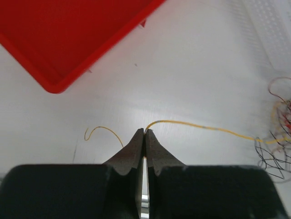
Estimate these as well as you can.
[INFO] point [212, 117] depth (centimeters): 40
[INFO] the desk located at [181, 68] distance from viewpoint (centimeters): 40
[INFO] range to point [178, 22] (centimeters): 39
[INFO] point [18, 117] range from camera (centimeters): 37
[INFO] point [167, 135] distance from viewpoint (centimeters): 40
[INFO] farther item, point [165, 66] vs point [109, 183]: point [165, 66]
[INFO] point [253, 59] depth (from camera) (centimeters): 41
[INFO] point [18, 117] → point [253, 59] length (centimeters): 54
